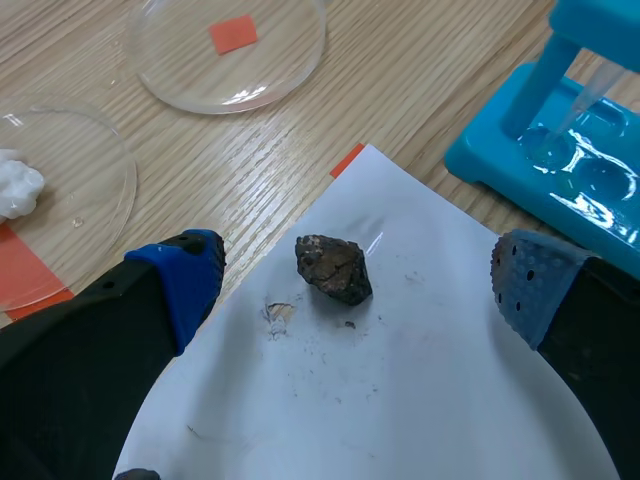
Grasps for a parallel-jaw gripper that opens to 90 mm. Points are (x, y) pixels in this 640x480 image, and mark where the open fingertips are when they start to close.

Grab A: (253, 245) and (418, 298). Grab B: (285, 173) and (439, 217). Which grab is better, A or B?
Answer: A

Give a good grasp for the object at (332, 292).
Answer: [[320, 336], [347, 223]]

